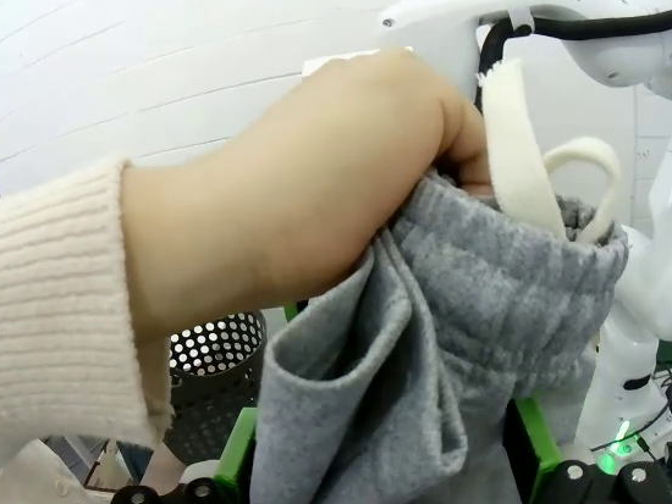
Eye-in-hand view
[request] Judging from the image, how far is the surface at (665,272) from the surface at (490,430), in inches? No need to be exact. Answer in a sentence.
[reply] The 3D distance between the surface at (665,272) and the surface at (490,430) comes to 21 inches.
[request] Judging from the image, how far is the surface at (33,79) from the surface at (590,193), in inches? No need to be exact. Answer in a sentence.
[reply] The 3D distance between the surface at (33,79) and the surface at (590,193) comes to 98 inches.
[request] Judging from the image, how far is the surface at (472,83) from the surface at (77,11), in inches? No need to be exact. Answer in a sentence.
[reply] The 3D distance between the surface at (472,83) and the surface at (77,11) comes to 73 inches.
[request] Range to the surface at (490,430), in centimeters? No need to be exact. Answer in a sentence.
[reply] From the lens, the surface at (490,430) is about 12 centimeters away.
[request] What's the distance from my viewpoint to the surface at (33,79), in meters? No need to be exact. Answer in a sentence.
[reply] The camera sees the surface at (33,79) at a depth of 1.56 meters.
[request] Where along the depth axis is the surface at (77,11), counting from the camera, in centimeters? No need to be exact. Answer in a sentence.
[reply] The depth of the surface at (77,11) is 145 centimeters.
